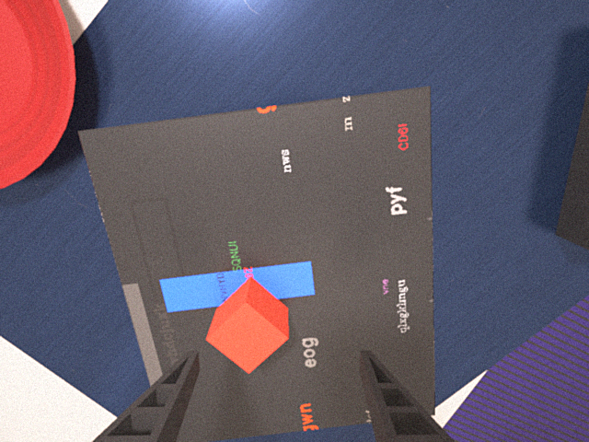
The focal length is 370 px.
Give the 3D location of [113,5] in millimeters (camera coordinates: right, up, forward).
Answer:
(-106, 127, 217)

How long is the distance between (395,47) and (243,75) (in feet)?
0.312

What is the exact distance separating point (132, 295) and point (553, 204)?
276mm

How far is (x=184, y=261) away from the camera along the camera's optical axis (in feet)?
0.592

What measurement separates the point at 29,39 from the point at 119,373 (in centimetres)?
23.9

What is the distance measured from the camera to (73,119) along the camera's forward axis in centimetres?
23.5

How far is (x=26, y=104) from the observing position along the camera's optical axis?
0.228 meters

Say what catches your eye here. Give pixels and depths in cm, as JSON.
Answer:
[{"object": "block", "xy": [249, 325], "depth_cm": 16.2}, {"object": "box", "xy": [285, 228], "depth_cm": 17.7}]

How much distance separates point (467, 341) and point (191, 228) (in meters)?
0.235

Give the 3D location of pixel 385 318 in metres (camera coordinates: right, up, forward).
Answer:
(0.047, -0.050, 0.192)

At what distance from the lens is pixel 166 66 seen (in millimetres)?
228

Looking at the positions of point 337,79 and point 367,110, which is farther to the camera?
point 337,79

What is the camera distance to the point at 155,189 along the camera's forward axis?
170 mm

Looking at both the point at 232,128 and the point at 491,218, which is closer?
the point at 232,128

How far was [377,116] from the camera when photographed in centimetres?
16.3

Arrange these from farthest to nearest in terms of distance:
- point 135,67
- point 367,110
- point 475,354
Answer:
1. point 475,354
2. point 135,67
3. point 367,110

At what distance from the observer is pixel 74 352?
28.5 cm

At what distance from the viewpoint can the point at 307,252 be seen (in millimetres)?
181
